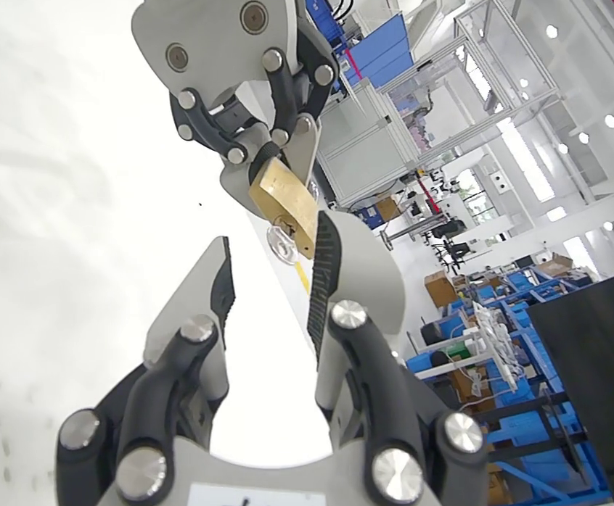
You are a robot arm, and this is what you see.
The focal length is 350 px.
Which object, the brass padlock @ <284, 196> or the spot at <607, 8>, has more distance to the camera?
the spot at <607, 8>
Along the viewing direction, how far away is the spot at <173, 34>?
approximately 0.138 meters
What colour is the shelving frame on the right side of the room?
The shelving frame is blue.
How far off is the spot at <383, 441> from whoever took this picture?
approximately 0.067 meters
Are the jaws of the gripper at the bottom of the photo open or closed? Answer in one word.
Open
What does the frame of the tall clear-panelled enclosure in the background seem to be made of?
Metal, probably aluminium
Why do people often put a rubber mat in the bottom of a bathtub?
To prevent slipping
